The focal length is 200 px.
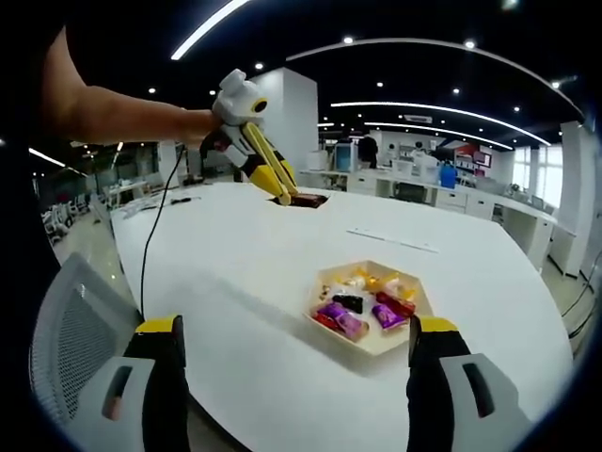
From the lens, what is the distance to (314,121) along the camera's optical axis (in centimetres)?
320.6

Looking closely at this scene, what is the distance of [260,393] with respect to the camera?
0.549ft

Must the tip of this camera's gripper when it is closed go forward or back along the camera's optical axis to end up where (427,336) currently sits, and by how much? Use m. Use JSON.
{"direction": "back", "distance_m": 0.062}

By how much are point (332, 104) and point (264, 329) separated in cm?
554.4

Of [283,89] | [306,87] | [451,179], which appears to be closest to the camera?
[451,179]

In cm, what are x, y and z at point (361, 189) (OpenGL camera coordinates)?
(80.2, 51.5, -241.0)

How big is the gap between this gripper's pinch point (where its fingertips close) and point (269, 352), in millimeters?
154

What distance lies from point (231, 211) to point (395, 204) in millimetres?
820

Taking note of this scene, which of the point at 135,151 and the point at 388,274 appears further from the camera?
the point at 135,151

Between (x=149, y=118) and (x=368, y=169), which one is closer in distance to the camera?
(x=149, y=118)

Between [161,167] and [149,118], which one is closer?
[149,118]

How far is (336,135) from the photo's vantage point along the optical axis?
546.1cm

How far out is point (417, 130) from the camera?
16.200ft

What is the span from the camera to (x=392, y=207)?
0.908m

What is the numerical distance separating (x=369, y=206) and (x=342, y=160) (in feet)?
5.807

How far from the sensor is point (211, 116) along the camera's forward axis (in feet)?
0.811

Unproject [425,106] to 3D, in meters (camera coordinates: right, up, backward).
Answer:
(3.081, 2.993, -3.393)

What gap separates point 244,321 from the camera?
11.02 inches

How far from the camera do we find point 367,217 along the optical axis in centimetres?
76.2

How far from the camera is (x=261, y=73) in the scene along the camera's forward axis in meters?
2.553

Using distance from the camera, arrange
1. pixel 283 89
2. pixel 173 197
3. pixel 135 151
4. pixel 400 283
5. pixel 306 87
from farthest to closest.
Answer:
pixel 135 151
pixel 306 87
pixel 283 89
pixel 173 197
pixel 400 283

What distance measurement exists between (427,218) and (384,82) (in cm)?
403.4

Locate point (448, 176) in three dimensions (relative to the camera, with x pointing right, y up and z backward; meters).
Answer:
(1.791, 0.643, -1.823)

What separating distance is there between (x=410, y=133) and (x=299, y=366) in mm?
6921

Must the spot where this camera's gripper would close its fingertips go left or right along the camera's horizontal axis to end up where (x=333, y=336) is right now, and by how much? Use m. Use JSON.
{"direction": "right", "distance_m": 0.033}

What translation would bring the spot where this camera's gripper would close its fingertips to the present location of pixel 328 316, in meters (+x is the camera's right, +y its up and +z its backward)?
(0.032, -0.068, -0.135)

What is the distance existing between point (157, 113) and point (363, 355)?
46.0cm
